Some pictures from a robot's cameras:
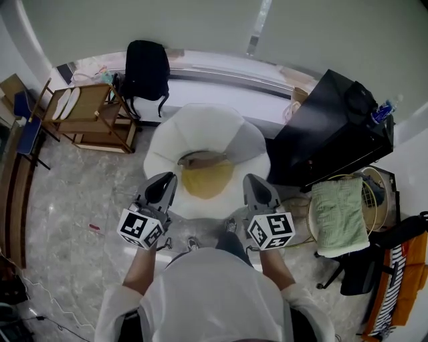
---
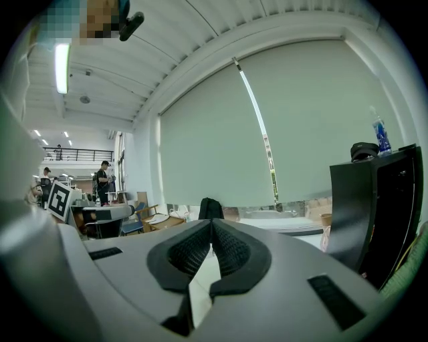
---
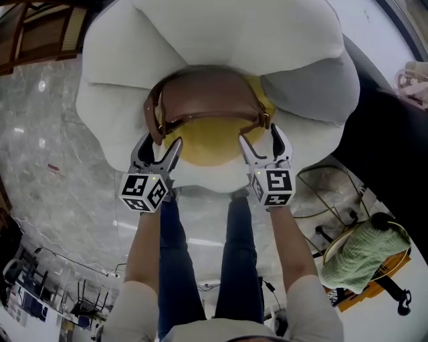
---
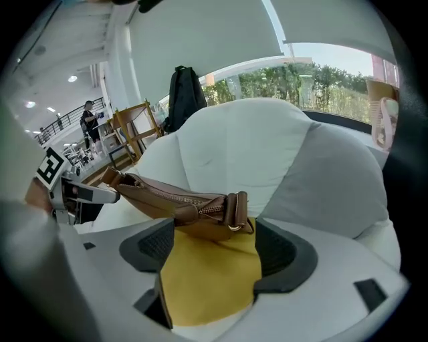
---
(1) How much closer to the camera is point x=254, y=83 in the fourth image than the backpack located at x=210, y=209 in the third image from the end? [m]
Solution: 0.42
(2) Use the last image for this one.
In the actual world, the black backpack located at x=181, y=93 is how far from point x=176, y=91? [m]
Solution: 0.08
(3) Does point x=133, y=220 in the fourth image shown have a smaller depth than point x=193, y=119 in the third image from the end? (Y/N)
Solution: Y
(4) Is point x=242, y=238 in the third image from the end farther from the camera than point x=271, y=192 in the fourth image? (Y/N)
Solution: N
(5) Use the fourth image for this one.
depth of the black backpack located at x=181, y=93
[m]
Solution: 0.61
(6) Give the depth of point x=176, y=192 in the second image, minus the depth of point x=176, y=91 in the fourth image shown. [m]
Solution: 0.89
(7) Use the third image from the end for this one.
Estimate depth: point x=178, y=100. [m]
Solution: 1.54
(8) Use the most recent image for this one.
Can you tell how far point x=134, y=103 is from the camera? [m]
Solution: 1.11
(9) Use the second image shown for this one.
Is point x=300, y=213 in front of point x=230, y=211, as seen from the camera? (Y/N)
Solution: Y
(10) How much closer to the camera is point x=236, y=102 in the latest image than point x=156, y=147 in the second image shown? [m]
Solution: 1.48
